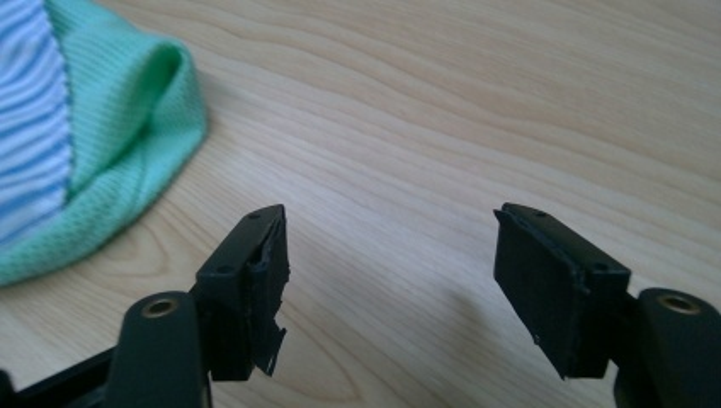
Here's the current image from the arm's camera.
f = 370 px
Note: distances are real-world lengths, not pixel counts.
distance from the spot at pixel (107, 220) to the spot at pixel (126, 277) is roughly 2.2 centimeters
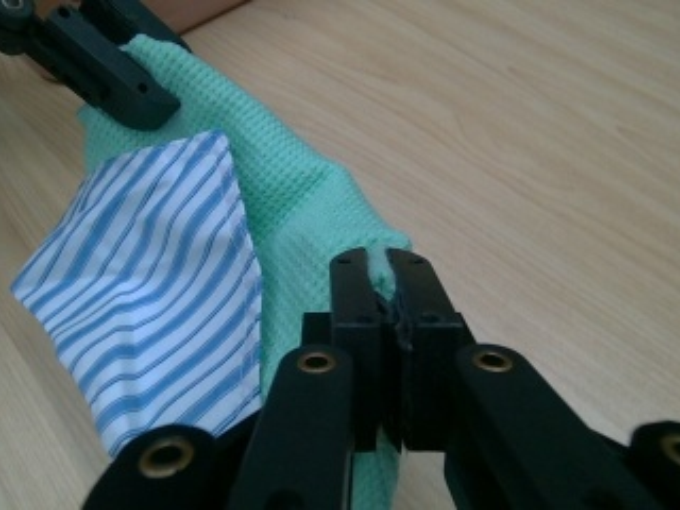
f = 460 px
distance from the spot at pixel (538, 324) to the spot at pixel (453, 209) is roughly 6.9 centimeters
